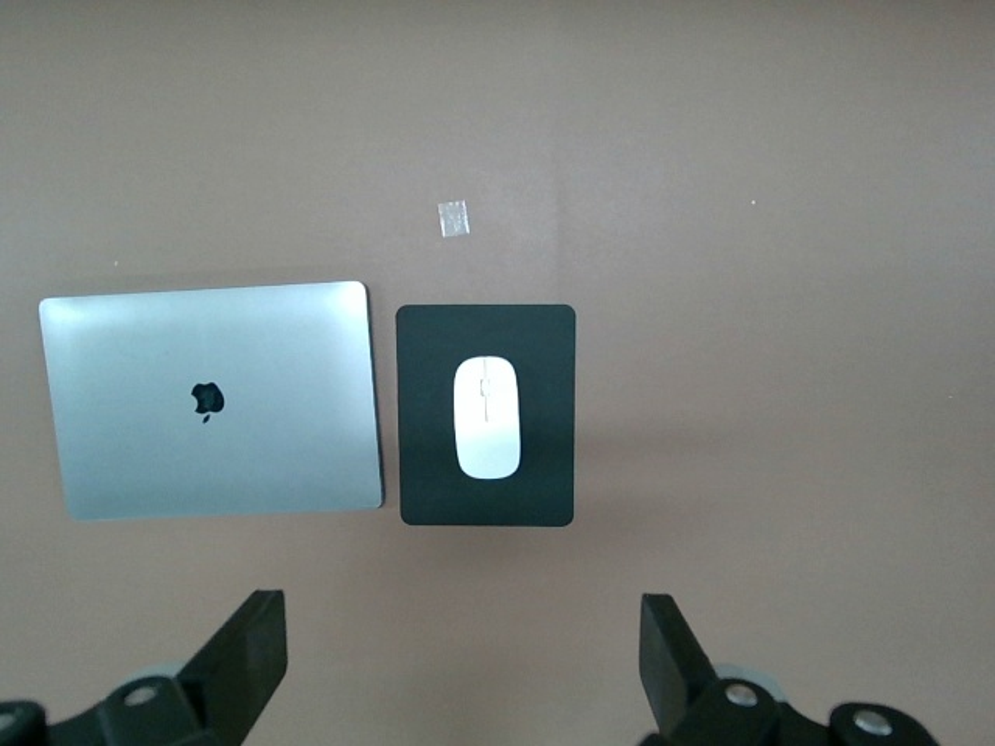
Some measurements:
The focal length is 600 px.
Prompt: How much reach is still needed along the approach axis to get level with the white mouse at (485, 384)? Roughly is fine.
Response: Estimated 15 inches.

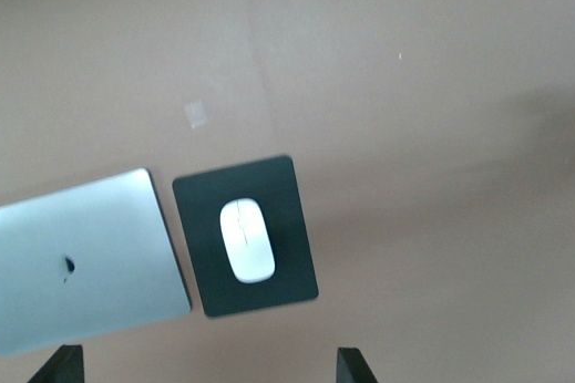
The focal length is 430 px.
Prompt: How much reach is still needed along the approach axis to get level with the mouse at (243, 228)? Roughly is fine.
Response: Estimated 15 inches.

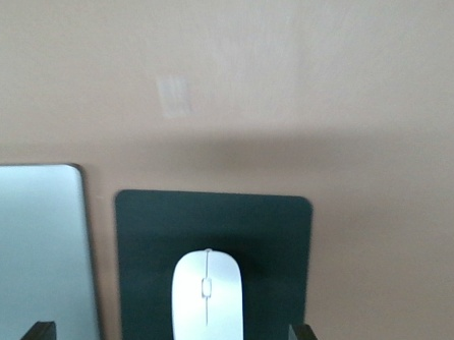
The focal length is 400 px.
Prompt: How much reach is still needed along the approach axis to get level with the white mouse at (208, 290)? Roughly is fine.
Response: Estimated 6 inches.

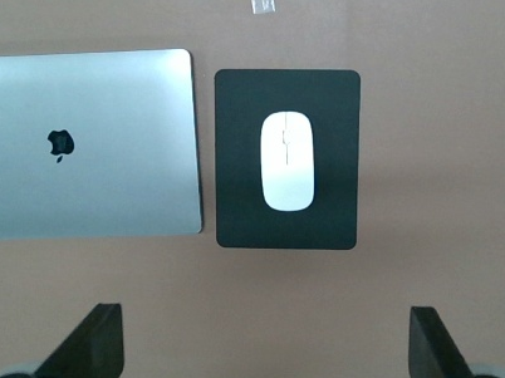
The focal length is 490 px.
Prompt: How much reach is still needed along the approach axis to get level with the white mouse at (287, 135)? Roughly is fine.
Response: Estimated 15 inches.

